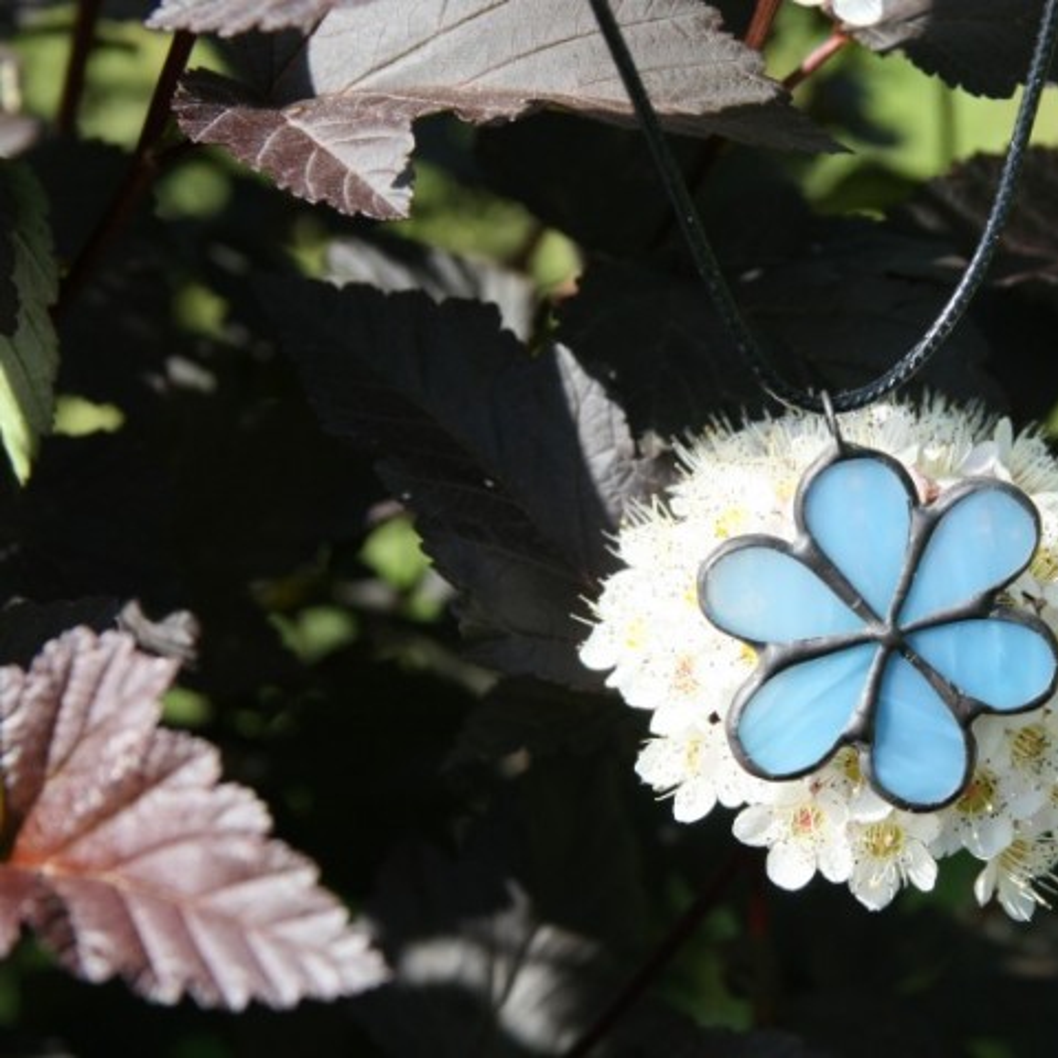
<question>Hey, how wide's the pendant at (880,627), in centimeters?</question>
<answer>3.3</answer>
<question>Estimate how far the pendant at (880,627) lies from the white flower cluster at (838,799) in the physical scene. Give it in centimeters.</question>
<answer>1.6</answer>
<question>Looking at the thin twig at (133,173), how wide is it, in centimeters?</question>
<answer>0.3</answer>
